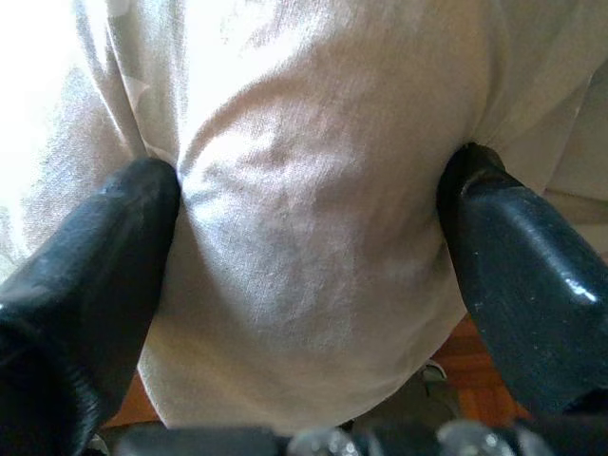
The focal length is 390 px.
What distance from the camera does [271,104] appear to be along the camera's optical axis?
7.0 centimetres

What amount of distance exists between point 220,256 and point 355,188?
0.032 metres

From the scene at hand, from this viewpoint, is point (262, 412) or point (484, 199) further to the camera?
point (262, 412)

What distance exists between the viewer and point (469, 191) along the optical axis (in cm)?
7.8

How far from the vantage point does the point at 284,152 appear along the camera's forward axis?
7.2 centimetres

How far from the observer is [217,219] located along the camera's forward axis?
8.1 cm

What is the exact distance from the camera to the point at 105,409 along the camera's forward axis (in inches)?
2.52

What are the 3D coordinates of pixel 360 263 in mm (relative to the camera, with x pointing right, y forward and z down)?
(12, 81, 9)

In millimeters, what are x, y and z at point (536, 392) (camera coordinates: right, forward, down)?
(40, 64, 29)

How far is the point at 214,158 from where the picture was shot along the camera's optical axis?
7.7 centimetres

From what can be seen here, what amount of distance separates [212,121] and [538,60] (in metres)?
0.075

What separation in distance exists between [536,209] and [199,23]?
0.233 feet

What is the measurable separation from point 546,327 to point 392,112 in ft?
0.146

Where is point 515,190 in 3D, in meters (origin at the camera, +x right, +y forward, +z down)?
(0.040, 0.072, -0.006)

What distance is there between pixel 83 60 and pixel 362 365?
9.7cm

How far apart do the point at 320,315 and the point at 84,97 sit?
0.072m

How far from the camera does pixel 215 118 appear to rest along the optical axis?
0.244 feet

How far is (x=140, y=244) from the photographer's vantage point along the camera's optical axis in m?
0.071

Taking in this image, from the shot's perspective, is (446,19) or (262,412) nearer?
(446,19)

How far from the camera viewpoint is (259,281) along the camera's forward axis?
0.081m
